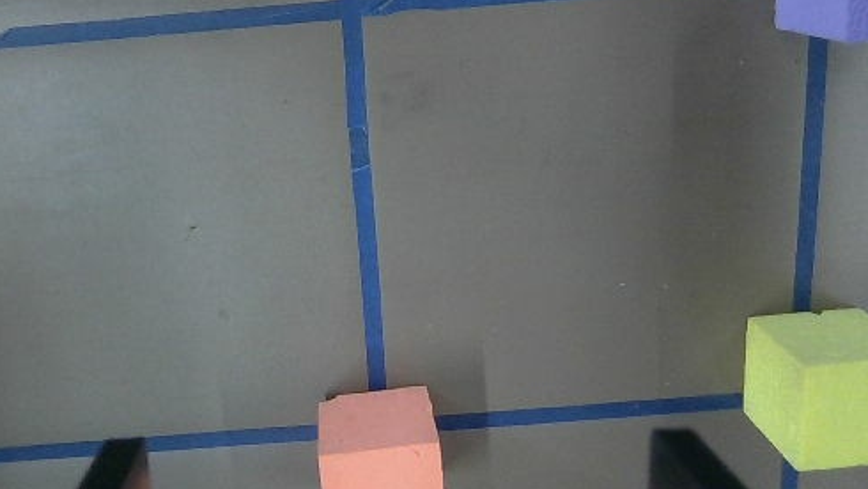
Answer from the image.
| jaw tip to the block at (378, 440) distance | 27.0 cm |
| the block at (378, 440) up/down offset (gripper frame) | 10.9 cm down |
